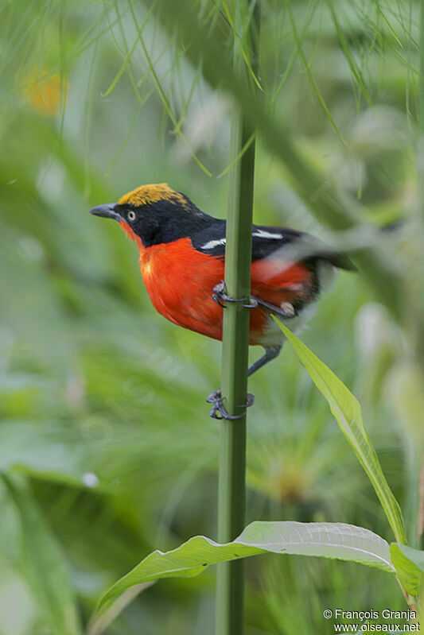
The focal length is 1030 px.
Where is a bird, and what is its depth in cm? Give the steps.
Position in the image: (202, 269)
Edge pixels: (90, 211), (309, 307)
Size in the image = sqrt((309 - 90)^2 + (307 - 211)^2) = 239 px
Physical size ≈ 13.6 cm
Depth = focal length * physical size / size in the image = 1030 * 13.6 / 239 = 58.6 cm
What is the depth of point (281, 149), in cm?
53.4
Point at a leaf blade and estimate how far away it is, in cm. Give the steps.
Position in the image: (258, 544)
Edge pixels: (107, 590), (379, 537)
Size in the image = sqrt((379 - 107)^2 + (590 - 537)^2) = 277 px
Physical size ≈ 14.5 cm
Depth = focal length * physical size / size in the image = 1030 * 14.5 / 277 = 53.9 cm
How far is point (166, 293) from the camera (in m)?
0.588
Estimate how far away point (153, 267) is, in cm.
59.0
